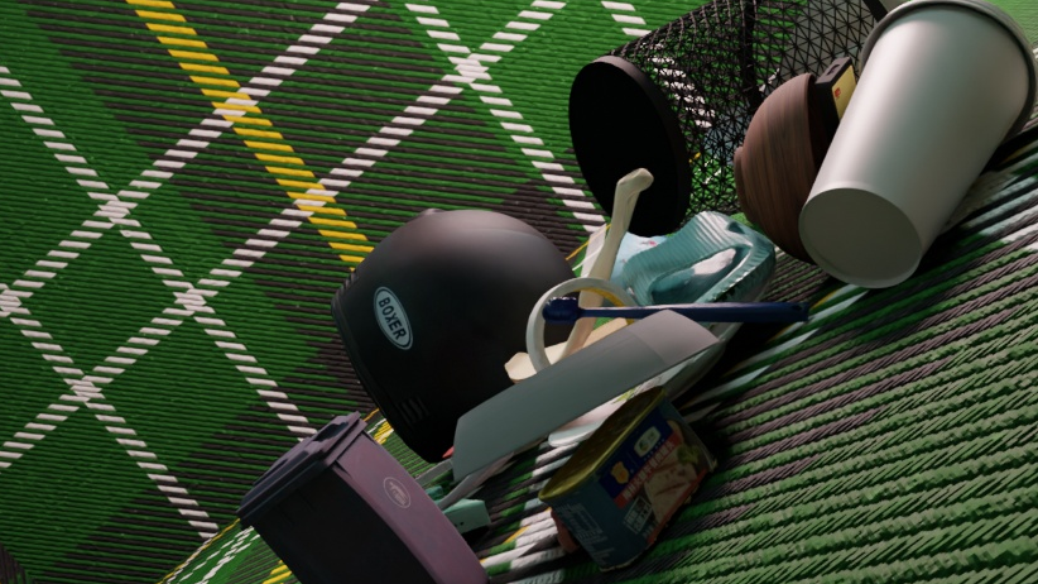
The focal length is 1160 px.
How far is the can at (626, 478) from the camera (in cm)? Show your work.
Opposite edges: (686, 423), (563, 547)
True size across the line of sight ≈ 10.2 cm
Size in the image = sqrt((686 - 563)^2 + (547 - 423)^2) = 175 px
Depth = focal length * true size / size in the image = 1160 * 10.2 / 175 = 67.6 cm
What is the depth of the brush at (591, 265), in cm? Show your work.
Opposite edges: (648, 170), (518, 381)
True size across the line of sight ≈ 20.3 cm
Size in the image = sqrt((648 - 518)^2 + (381 - 170)^2) = 248 px
Depth = focal length * true size / size in the image = 1160 * 20.3 / 248 = 95.0 cm
